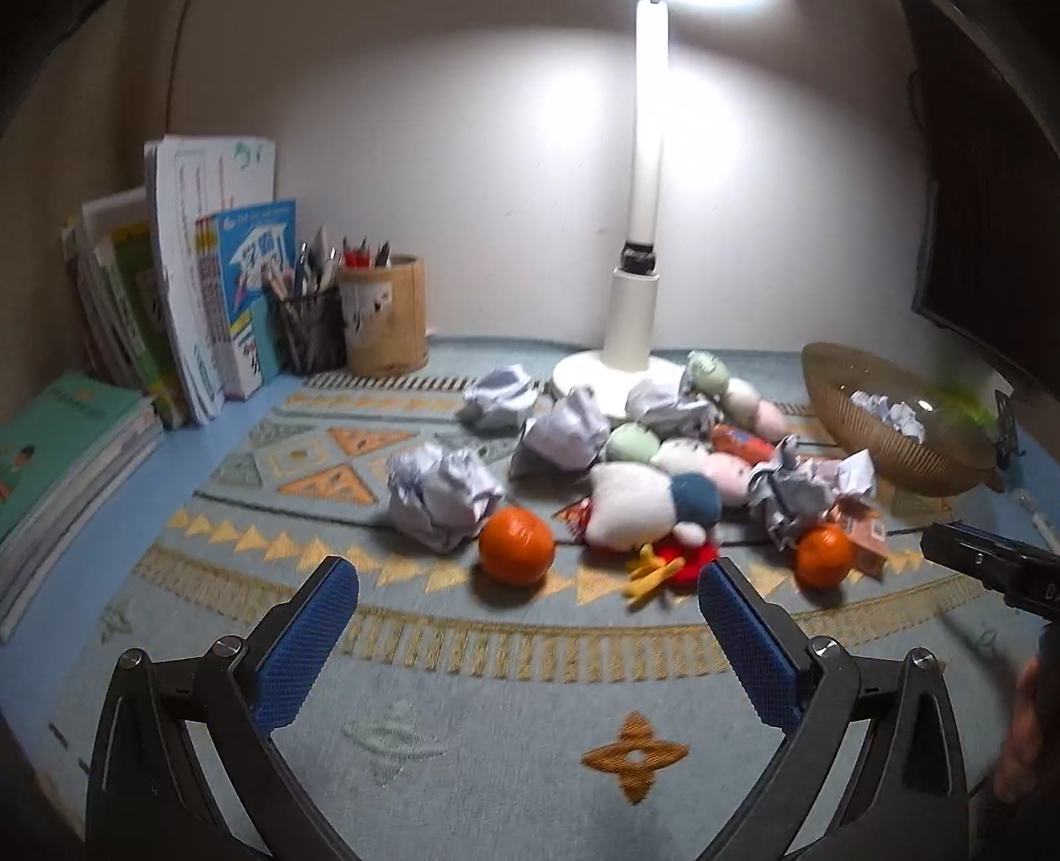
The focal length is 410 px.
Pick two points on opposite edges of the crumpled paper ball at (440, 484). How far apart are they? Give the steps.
True span ≈ 6.3 cm
Edges: (405, 536), (466, 448)
Apparent span = √((466 - 405)² + (536 - 448)²) = 107 px
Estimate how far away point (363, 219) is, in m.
0.404
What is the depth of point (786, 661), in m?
0.060
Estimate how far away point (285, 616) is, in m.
0.073
